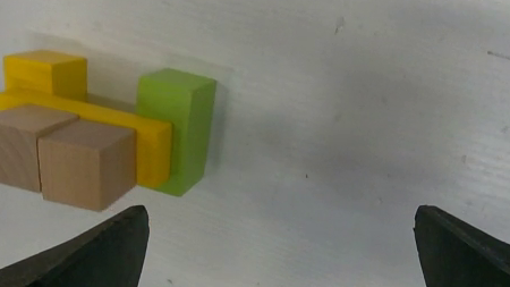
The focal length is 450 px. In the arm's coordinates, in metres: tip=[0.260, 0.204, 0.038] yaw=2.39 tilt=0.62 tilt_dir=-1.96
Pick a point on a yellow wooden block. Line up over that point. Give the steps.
Yellow wooden block: at (45, 72)
Going straight down, the gripper lands at: (313, 159)
Error right in the picture ≈ -0.111 m
Error up in the picture ≈ 0.038 m
Picture right, in the arm's axes = (cos(yaw), sin(yaw)) = (cos(2.39), sin(2.39)) = (-0.731, 0.683)
Picture up, in the arm's axes = (-sin(yaw), cos(yaw)) = (-0.683, -0.731)
Move = error right × picture right + error up × picture up = -0.111 × (-0.731, 0.683) + 0.038 × (-0.683, -0.731) = (0.055, -0.104) m
Goal = tip + move = (0.260, 0.204) + (0.055, -0.104) = (0.315, 0.100) m
Length of the move = √(0.055² + (-0.104)²) = 0.118 m
Lined up already (within 0.02 m)? 0.118 ≥ 0.02, so no
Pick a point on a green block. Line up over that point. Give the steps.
Green block: at (173, 95)
Going straight down, the gripper lands at: (313, 159)
Error right in the picture ≈ -0.053 m
Error up in the picture ≈ 0.030 m
Picture right, in the arm's axes = (cos(yaw), sin(yaw)) = (cos(2.39), sin(2.39)) = (-0.731, 0.683)
Picture up, in the arm's axes = (-sin(yaw), cos(yaw)) = (-0.683, -0.731)
Move = error right × picture right + error up × picture up = -0.053 × (-0.731, 0.683) + 0.030 × (-0.683, -0.731) = (0.018, -0.058) m
Goal = tip + move = (0.260, 0.204) + (0.018, -0.058) = (0.278, 0.146) m
Length of the move = √(0.018² + (-0.058)²) = 0.061 m
Lined up already (within 0.02 m)? 0.061 ≥ 0.02, so no
